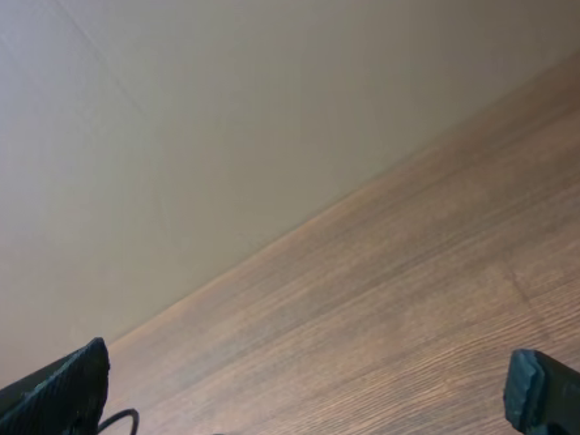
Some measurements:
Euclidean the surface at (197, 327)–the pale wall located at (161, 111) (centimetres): 30.3
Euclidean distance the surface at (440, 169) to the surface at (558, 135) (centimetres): 13.3
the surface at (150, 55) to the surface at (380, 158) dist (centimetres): 33.8
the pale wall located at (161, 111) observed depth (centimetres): 58.6
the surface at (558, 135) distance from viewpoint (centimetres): 41.8
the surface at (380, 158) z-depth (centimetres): 60.5
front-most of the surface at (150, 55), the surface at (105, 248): surface at (150, 55)
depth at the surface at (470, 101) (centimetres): 56.2
